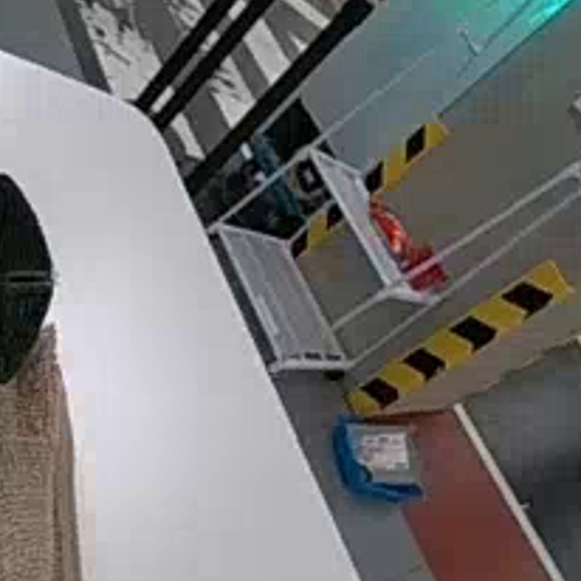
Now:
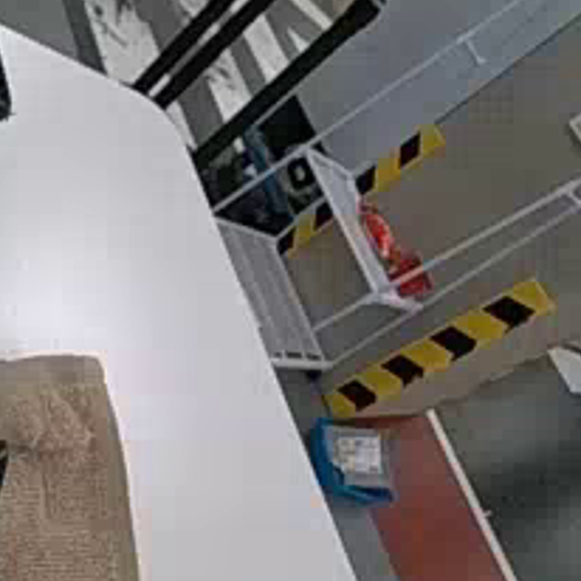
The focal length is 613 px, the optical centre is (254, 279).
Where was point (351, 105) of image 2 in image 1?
[354, 104]
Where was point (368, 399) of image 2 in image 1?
[391, 396]
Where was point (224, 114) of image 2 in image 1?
[229, 122]
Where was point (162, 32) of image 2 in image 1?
[164, 47]
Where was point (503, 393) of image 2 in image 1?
[533, 384]
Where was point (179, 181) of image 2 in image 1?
[158, 177]
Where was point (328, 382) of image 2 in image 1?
[351, 380]
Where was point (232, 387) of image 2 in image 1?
[214, 368]
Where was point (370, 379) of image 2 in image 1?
[392, 375]
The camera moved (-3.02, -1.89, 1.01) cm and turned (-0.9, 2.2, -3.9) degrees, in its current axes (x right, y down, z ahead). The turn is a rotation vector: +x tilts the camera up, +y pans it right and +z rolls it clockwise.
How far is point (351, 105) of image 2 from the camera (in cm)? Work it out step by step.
In image 1: (354, 104)
Lens distortion: small
Corrected for the turn = (354, 104) rotated by (0.9, -2.2, 3.9) degrees = (342, 101)
Disparity in x = 342 - 351 = -9 px, too small to triangulate
Depth ≈ 232.3 cm
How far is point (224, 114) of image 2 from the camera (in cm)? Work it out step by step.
In image 1: (229, 122)
Lens distortion: small
Corrected for the turn = (229, 122) rotated by (0.9, -2.2, 3.9) degrees = (216, 109)
Disparity in x = 216 - 224 = -8 px, too small to triangulate
Depth ≈ 296.4 cm
